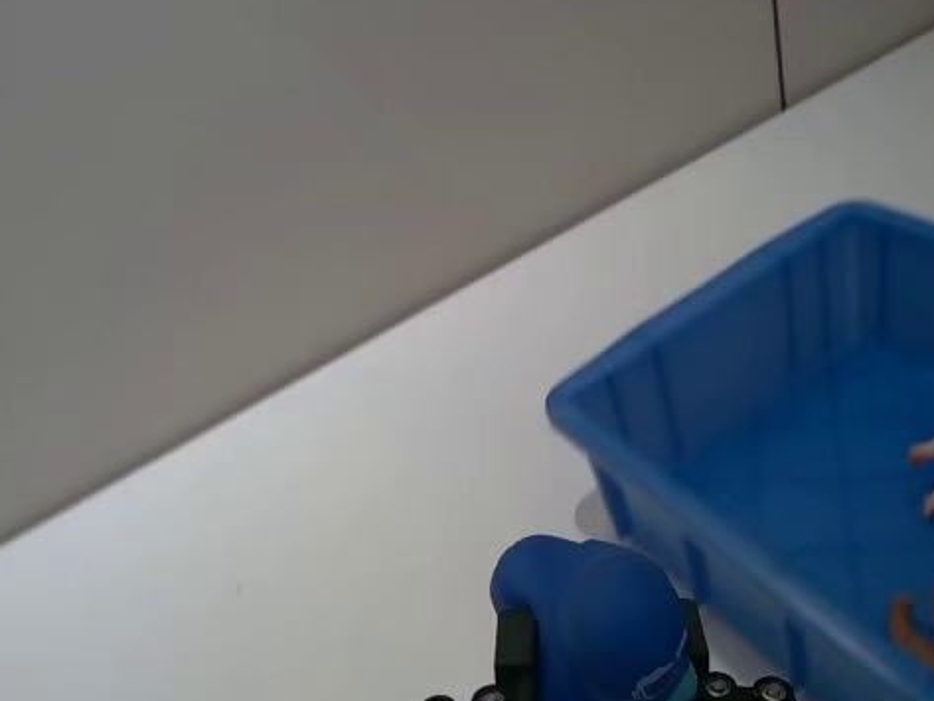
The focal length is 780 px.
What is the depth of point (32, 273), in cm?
38.2
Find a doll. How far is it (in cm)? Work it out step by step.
Pixel: (595, 638)
Edges: (539, 658), (681, 604)
Size in pixels = √((681 − 539)² + (658 − 604)²) = 152 px
Physical size ≈ 3.2 cm
Distance = focal length × physical size ÷ size in pixels = 780 × 3.2 ÷ 152 = 16.4 cm
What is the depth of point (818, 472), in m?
0.313
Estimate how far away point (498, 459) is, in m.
0.376
